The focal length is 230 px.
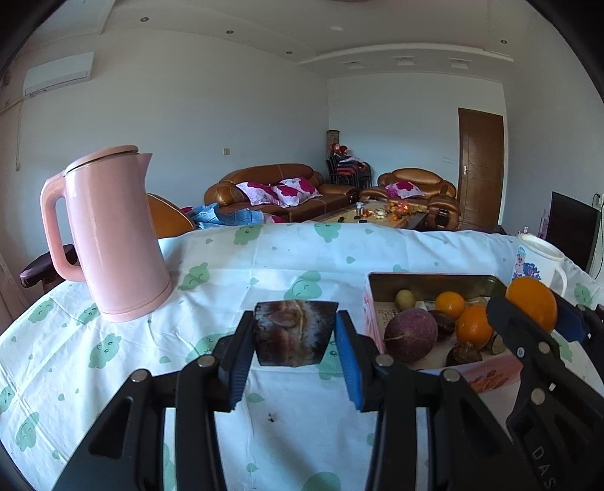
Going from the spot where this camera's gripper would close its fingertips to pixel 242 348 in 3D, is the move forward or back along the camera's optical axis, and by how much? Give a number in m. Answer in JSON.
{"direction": "back", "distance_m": 0.041}

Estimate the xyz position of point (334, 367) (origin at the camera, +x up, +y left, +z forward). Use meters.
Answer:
(-0.101, -0.036, 0.196)

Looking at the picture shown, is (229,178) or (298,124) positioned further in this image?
(298,124)

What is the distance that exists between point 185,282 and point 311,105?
444.8cm

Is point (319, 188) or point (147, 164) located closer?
point (147, 164)

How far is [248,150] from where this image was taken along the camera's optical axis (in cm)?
290.9

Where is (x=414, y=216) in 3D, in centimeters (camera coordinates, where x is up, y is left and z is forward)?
(38.7, -111.3, 193.5)

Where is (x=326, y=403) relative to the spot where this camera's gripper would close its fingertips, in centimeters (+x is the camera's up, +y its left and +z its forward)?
(-8.3, -2.6, 3.0)

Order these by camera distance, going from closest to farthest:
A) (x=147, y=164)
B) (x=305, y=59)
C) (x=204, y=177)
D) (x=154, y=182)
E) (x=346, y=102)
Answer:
(x=147, y=164) → (x=154, y=182) → (x=204, y=177) → (x=305, y=59) → (x=346, y=102)

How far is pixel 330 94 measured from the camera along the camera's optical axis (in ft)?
12.855

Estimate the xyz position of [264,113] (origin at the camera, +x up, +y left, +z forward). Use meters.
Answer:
(2.146, 0.463, 2.933)

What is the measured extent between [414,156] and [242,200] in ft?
10.482

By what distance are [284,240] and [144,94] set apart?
262.3cm

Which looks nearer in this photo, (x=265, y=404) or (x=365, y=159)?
(x=265, y=404)

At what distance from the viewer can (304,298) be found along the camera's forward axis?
1.008 feet

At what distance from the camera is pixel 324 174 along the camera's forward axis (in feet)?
13.820

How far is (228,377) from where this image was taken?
70mm

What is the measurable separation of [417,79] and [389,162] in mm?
1850

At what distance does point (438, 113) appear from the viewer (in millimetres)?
2924

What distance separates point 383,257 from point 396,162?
13.812 feet

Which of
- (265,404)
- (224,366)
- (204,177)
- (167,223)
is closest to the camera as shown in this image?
(224,366)

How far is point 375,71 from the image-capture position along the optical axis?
3.146 metres

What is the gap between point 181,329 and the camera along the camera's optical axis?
24.3 cm

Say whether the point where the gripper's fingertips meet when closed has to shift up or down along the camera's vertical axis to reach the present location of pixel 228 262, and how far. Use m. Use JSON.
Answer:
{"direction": "up", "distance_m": 0.028}

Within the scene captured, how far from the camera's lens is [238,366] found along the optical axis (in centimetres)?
8.1

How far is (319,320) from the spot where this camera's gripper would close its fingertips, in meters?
0.022

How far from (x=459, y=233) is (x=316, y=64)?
4.410 meters
